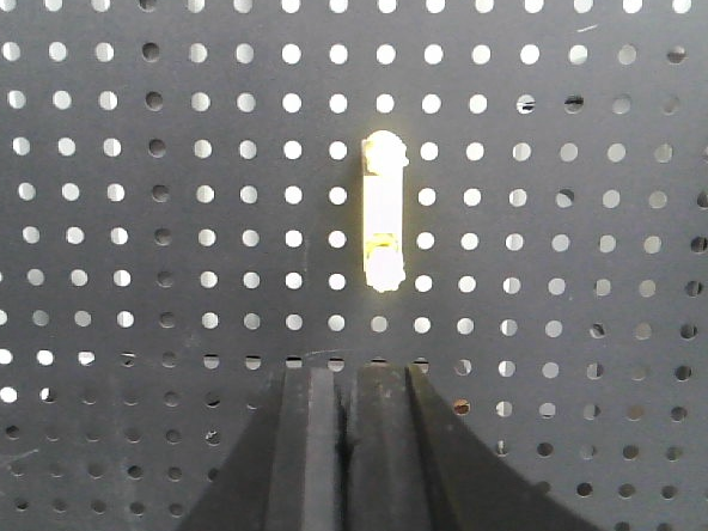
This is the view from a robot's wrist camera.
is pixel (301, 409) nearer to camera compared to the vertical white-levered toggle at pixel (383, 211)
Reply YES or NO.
YES
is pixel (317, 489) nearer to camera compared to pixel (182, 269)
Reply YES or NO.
YES
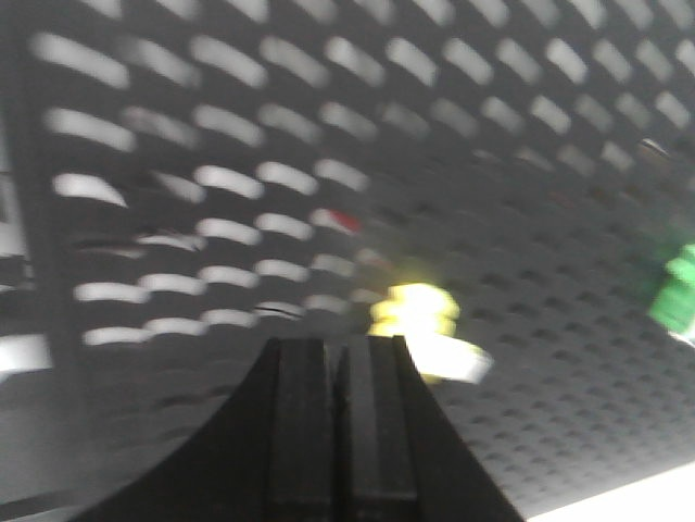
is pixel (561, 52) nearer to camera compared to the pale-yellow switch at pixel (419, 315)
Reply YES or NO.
YES
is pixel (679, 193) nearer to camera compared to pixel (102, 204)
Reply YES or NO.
NO
